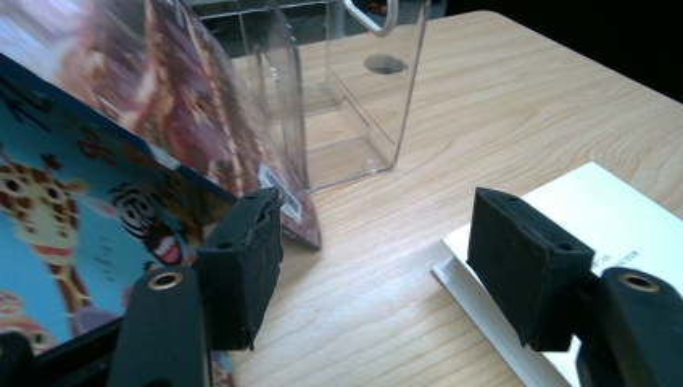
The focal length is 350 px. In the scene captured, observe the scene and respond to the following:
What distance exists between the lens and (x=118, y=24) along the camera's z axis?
0.513 feet

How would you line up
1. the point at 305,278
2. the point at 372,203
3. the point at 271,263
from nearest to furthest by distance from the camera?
the point at 271,263 → the point at 305,278 → the point at 372,203

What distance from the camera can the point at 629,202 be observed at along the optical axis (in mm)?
224

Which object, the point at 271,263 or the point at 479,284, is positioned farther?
the point at 479,284

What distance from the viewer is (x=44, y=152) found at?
5.76 inches

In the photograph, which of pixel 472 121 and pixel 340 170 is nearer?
pixel 340 170

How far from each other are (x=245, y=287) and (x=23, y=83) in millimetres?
94

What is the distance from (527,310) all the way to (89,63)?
0.156m

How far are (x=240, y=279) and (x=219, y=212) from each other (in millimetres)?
194

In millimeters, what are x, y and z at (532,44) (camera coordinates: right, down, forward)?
(259, -203, 471)

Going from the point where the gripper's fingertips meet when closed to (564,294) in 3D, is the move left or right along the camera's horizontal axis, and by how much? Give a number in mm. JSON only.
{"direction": "right", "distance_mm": 34}

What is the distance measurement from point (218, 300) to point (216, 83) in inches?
7.40

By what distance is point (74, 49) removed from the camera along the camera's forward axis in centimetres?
12.1

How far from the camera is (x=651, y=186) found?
0.956 feet

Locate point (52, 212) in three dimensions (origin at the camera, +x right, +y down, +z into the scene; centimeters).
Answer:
(-11.4, 0.7, 13.6)

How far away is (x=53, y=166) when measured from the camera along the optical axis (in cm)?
14.7

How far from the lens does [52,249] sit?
0.128 meters

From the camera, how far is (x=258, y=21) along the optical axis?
23.2 centimetres

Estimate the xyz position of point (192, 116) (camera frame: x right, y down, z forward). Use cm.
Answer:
(-7.2, -3.7, 16.7)

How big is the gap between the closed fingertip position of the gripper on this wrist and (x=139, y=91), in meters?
0.108

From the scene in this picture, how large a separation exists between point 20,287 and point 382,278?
0.573 feet

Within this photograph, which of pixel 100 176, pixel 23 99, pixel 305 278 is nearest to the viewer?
pixel 23 99

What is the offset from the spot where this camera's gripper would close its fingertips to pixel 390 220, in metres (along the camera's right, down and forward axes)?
(0.026, 0.013, 0.145)

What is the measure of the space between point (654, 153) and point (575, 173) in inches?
6.03

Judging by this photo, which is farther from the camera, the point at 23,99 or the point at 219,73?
the point at 219,73

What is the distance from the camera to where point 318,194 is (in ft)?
0.889

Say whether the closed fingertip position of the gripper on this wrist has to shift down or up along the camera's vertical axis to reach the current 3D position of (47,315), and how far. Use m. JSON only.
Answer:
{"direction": "down", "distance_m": 0.034}
